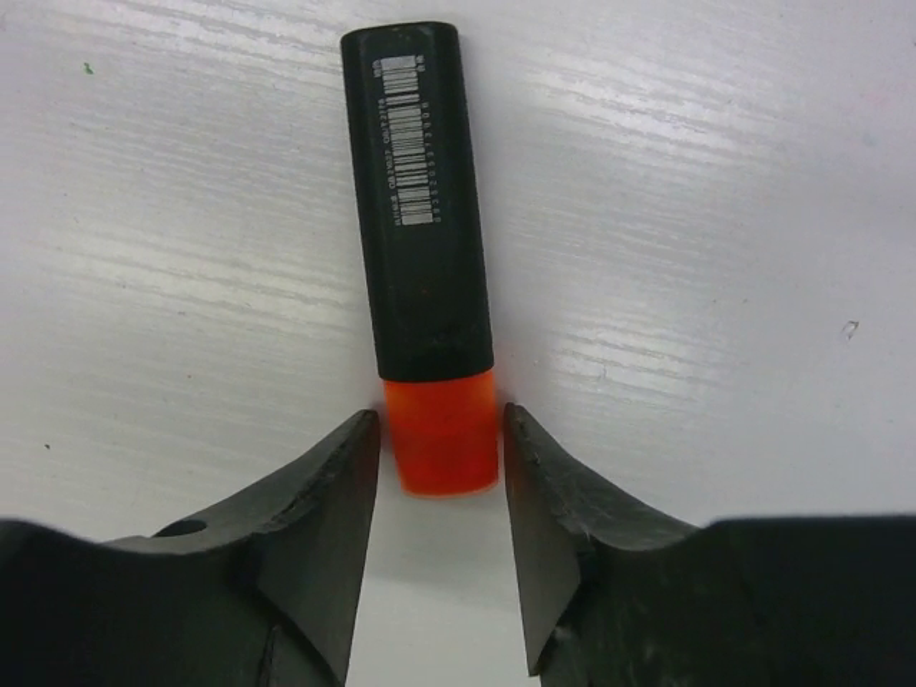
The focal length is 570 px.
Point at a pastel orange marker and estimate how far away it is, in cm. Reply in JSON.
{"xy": [402, 67], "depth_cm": 11.0}
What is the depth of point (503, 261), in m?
0.136
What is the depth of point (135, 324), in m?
0.141
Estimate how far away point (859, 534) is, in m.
0.034
